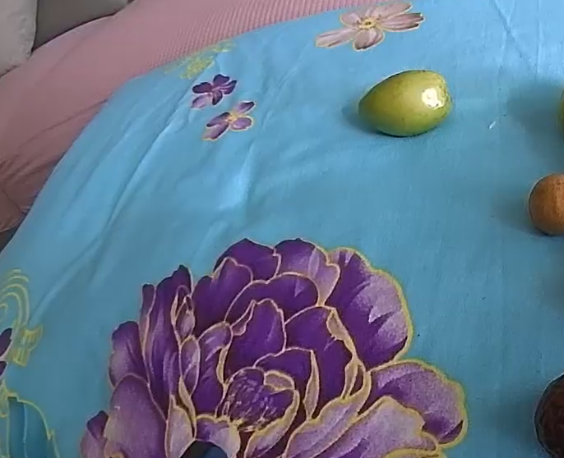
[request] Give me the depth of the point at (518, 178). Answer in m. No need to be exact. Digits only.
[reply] 0.22
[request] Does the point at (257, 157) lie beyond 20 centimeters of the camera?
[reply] Yep
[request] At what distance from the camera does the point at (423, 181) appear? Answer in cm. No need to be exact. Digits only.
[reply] 24
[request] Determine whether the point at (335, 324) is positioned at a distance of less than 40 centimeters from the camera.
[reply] Yep
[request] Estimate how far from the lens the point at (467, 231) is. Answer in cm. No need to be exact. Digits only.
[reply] 21
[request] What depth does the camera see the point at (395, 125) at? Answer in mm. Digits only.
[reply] 268
